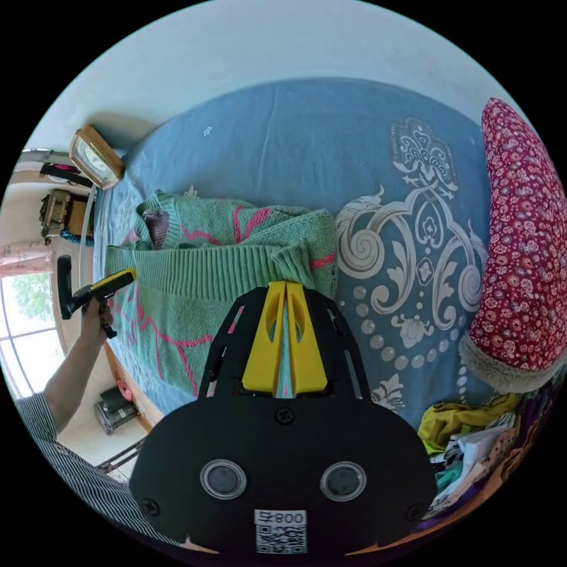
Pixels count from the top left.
Operator: Q: distance between the surface at (238, 147) and the surface at (172, 407)?
Robot: 35.9 inches
Operator: Which is closer to where the photo was taken from, the surface at (170, 225) or the surface at (238, 147)?
Robot: the surface at (238, 147)
Operator: What's the range from the camera to the surface at (351, 309)?
Robot: 10.0 inches
